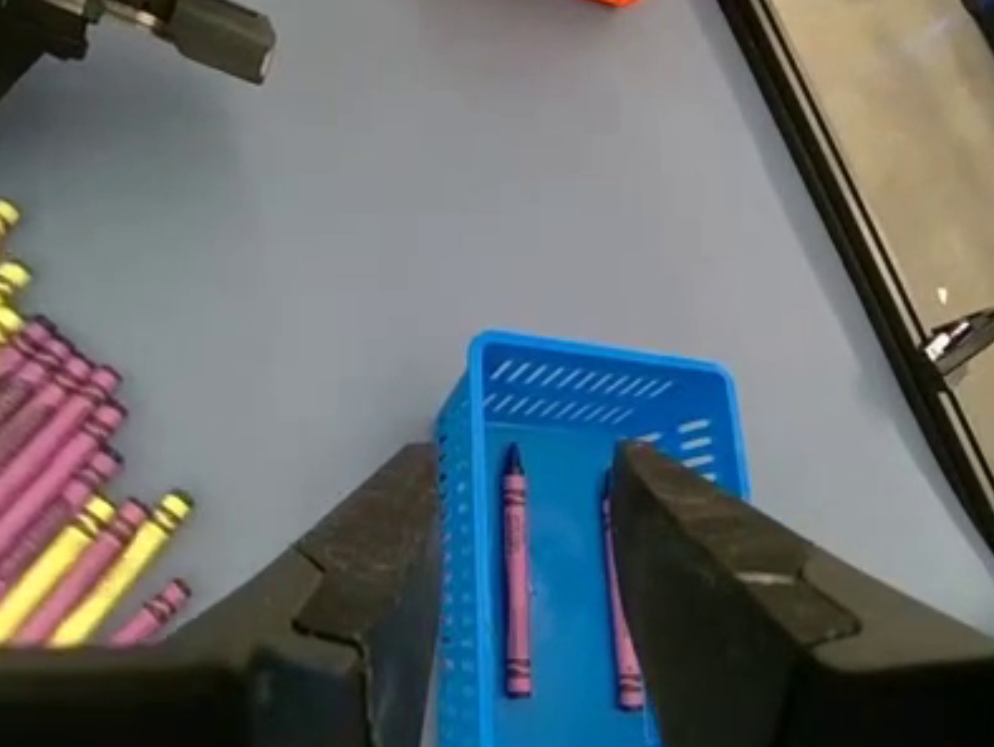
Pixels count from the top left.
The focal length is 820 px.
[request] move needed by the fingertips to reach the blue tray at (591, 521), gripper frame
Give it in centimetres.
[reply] Right: 4.3 cm / down: 12.7 cm / forward: 18.8 cm.
